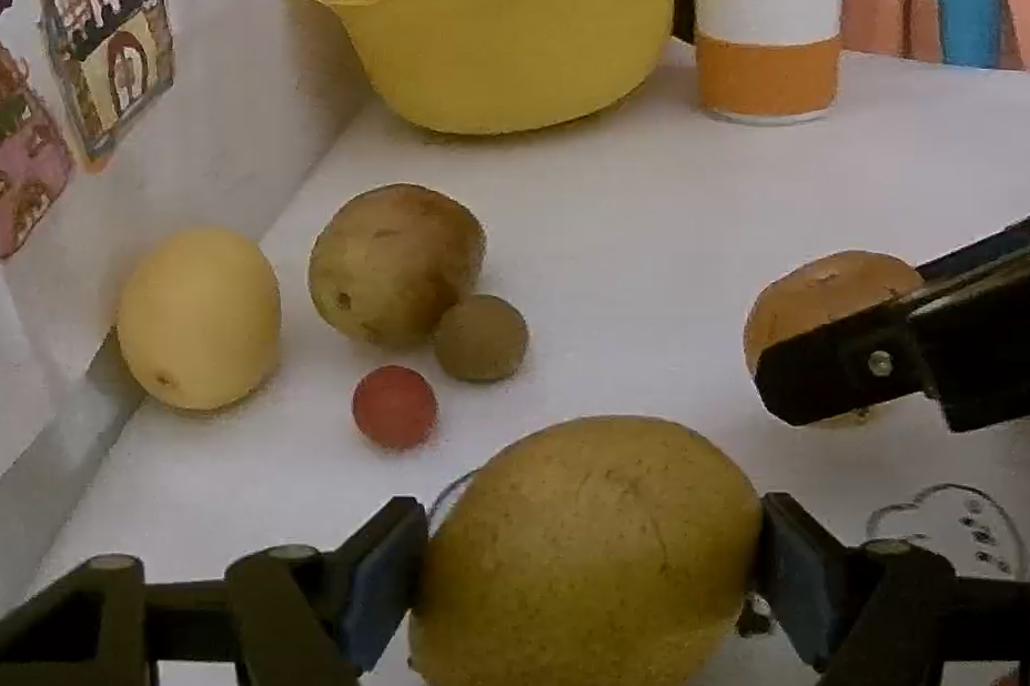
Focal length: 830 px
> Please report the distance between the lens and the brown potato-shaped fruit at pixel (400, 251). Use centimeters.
24.3 centimeters
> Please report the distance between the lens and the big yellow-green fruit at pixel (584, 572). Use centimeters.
12.0 centimeters
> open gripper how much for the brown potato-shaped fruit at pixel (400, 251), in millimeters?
56 millimeters
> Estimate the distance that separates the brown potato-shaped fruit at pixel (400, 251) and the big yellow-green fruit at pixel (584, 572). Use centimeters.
14.7 centimeters
